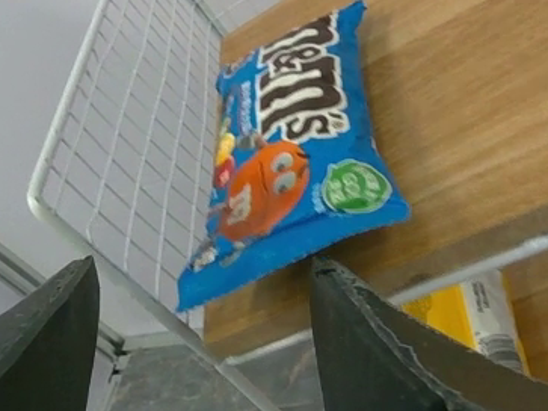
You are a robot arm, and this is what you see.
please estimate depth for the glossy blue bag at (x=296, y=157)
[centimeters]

~17.4 cm

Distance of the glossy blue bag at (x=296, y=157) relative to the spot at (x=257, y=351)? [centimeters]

~5.7 cm

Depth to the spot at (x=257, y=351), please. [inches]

~7.4 in

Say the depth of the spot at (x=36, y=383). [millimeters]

~94 mm

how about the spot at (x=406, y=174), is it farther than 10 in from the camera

no

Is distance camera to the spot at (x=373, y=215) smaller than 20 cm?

yes

